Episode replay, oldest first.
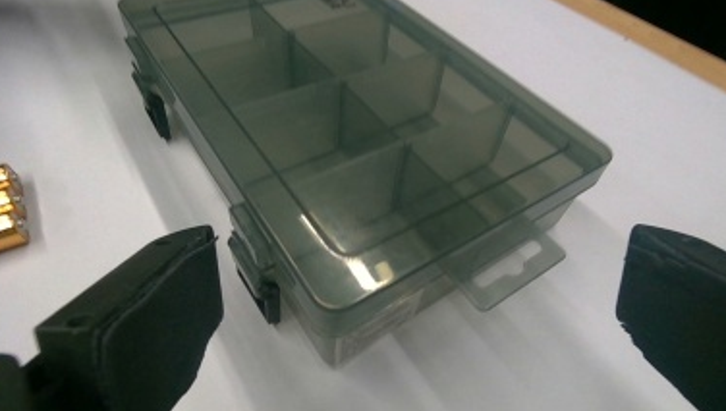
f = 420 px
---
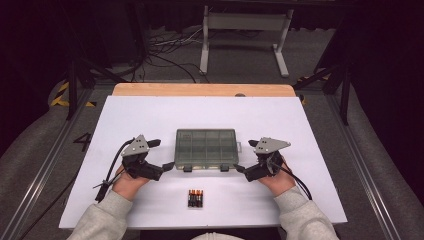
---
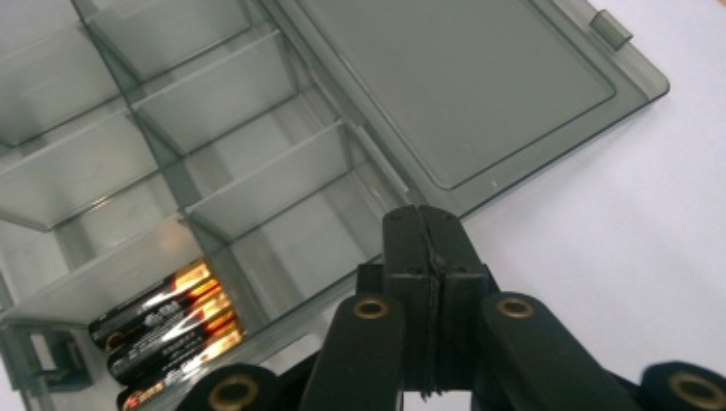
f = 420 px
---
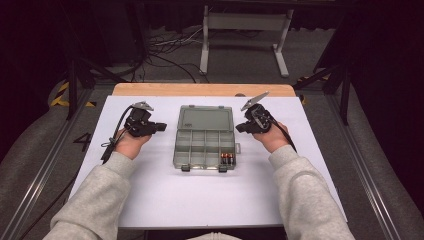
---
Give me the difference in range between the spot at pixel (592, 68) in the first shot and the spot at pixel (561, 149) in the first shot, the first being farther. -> 12.6 centimeters
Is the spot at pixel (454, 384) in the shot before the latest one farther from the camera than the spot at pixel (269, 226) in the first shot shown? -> No
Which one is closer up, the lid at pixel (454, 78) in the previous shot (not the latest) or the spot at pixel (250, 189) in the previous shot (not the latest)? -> The spot at pixel (250, 189) in the previous shot (not the latest)
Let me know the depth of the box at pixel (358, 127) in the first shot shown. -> 19.1 centimeters
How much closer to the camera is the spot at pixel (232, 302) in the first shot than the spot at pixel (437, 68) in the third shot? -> 4.4 centimeters
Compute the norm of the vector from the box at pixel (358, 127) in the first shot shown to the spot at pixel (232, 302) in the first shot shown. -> 9.1 centimeters
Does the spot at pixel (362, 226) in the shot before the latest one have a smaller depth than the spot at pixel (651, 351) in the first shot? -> No
